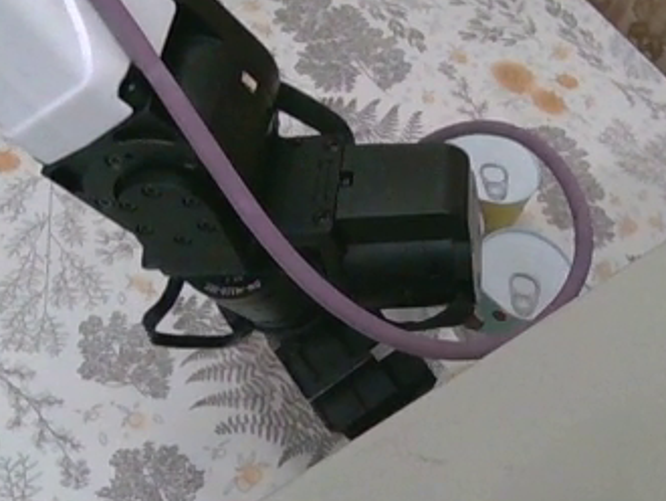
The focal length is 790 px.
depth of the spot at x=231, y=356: 532 mm
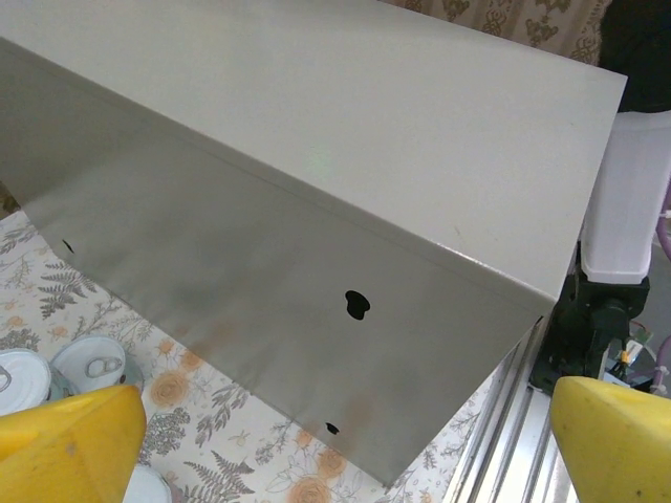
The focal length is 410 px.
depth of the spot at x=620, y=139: 322 mm
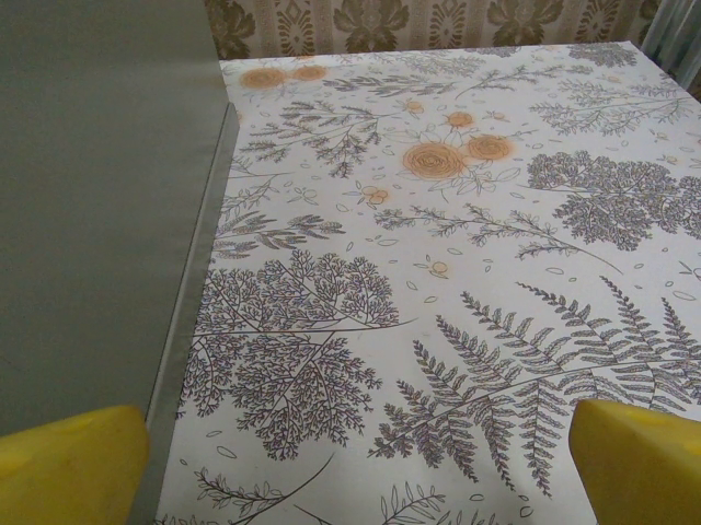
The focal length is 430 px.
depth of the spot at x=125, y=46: 163 mm
